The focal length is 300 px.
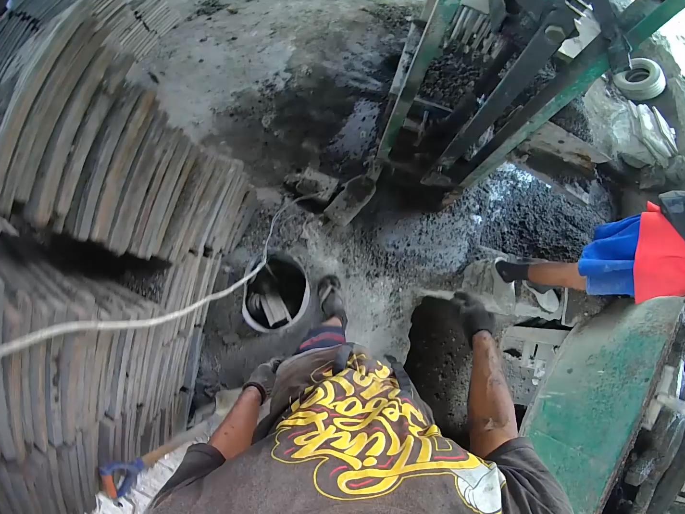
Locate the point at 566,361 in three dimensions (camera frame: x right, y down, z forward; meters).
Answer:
(0.978, 0.443, 0.960)

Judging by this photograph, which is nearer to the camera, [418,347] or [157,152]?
[157,152]

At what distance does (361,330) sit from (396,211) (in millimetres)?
653

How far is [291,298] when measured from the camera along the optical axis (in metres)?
1.180

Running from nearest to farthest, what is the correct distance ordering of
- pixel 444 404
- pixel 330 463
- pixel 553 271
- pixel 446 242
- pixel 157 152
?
1. pixel 330 463
2. pixel 157 152
3. pixel 553 271
4. pixel 446 242
5. pixel 444 404

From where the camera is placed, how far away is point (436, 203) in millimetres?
1543

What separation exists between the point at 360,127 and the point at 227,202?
3.355 ft

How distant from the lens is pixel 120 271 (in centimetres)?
67.8

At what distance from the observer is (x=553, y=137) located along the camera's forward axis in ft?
2.672

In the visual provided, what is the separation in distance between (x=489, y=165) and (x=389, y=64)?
1313 mm

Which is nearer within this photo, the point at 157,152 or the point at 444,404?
the point at 157,152

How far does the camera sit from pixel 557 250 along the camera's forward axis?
1.512 meters

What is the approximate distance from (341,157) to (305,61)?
82.7 centimetres

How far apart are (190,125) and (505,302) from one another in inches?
80.08

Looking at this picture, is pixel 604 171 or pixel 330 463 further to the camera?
pixel 604 171

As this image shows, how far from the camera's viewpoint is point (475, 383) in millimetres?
491

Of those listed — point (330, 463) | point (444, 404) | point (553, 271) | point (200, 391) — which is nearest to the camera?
point (330, 463)

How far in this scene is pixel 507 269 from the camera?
1.132 m

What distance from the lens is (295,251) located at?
140.0 cm

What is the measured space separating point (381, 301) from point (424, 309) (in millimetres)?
498

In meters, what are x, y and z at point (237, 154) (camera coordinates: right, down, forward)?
(-0.590, -0.582, 1.524)

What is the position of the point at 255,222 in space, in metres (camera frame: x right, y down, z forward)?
(-0.420, -0.170, 1.392)

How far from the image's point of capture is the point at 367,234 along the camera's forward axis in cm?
152.7
